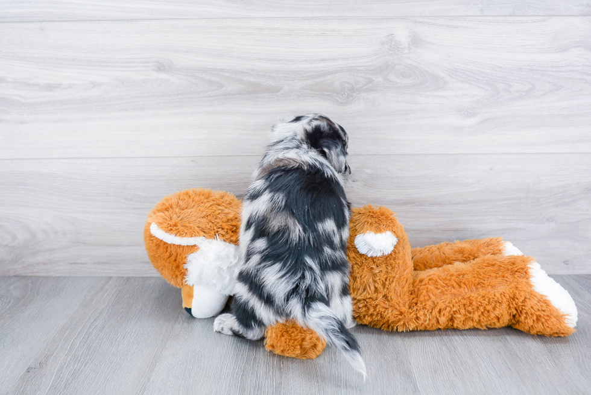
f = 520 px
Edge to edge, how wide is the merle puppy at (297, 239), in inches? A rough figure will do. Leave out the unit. 6
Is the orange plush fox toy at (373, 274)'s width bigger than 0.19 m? yes
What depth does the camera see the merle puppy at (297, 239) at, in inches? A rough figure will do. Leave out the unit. 30
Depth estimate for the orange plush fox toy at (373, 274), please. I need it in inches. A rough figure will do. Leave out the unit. 33
